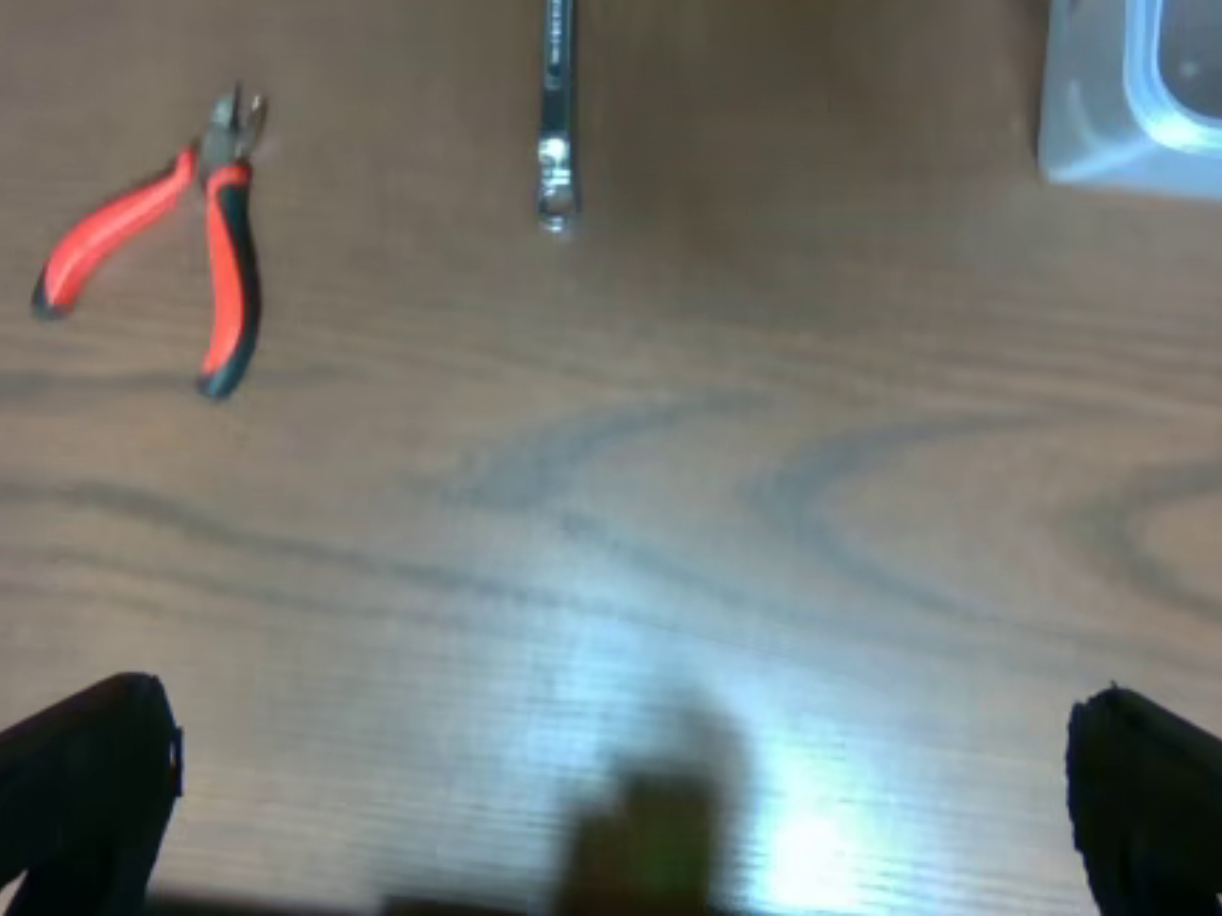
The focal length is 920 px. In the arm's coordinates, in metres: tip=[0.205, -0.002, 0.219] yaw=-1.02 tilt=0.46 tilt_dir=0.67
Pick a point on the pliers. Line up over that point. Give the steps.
Pliers: at (211, 165)
Where the gripper would land: (660, 503)
Gap right in the picture ≈ -0.162 m
Gap up in the picture ≈ 0.120 m
Picture right, in the arm's axes = (cos(yaw), sin(yaw)) = (cos(-1.02), sin(-1.02)) = (0.523, -0.852)
Picture up, in the arm's axes = (-sin(yaw), cos(yaw)) = (0.852, 0.523)
Move = gap right × picture right + gap up × picture up = -0.162 × (0.523, -0.852) + 0.120 × (0.852, 0.523) = (0.018, 0.201) m
Goal = tip + move = (0.205, -0.002) + (0.018, 0.201) = (0.223, 0.199) m
Length of the move = √(0.018² + 0.201²) = 0.202 m
Lined up before moving (within 0.02 m)? 0.202 ≥ 0.02, so no
